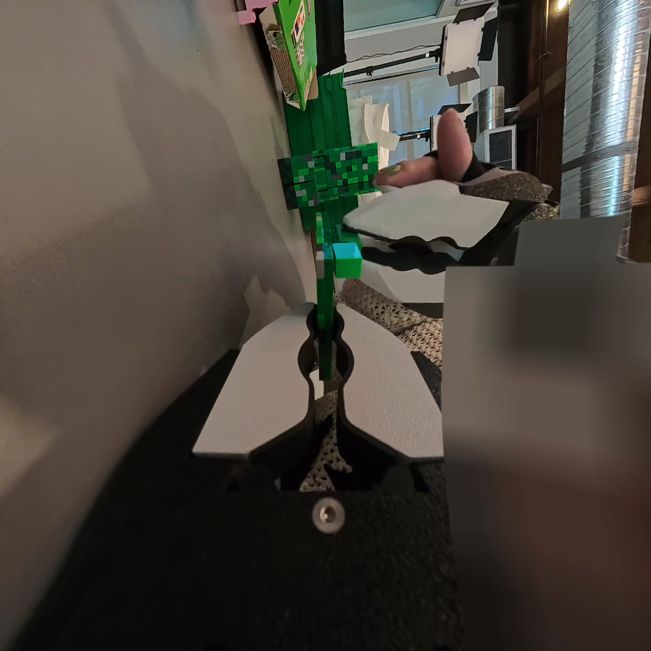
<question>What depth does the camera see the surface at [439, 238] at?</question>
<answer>roughly 14.3 centimetres</answer>
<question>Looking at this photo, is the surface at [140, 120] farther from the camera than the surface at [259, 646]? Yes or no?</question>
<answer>yes</answer>
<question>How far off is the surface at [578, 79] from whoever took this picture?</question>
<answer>roughly 198.2 centimetres</answer>
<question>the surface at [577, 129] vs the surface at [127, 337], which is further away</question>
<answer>the surface at [577, 129]</answer>
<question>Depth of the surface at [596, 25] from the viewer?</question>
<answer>roughly 180.6 centimetres</answer>
